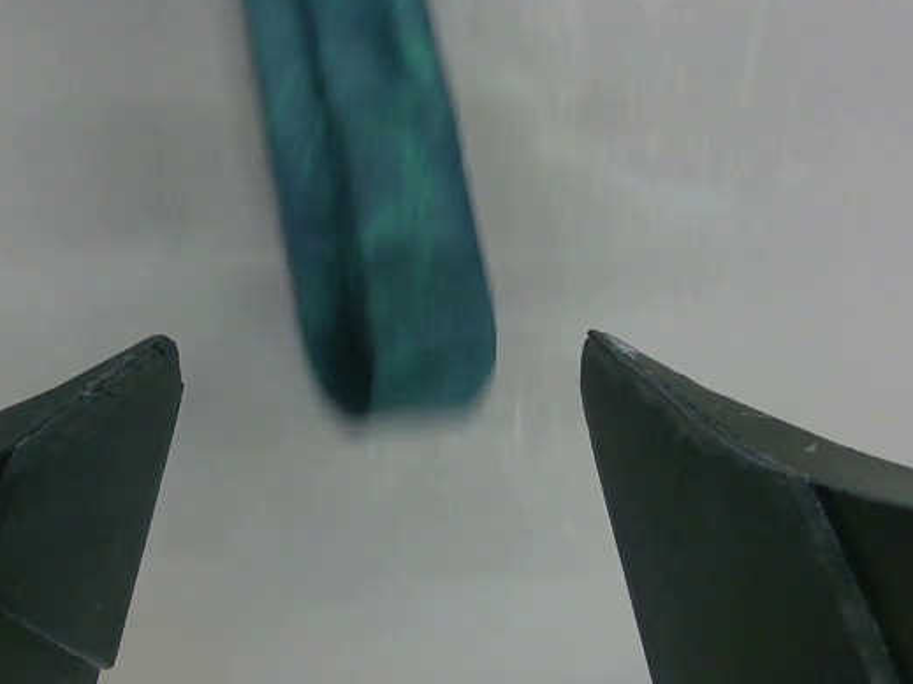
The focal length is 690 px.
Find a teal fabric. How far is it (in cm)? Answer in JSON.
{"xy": [361, 130], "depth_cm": 18.4}
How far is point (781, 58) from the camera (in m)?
0.182
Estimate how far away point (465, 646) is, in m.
0.238
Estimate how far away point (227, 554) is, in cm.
23.2
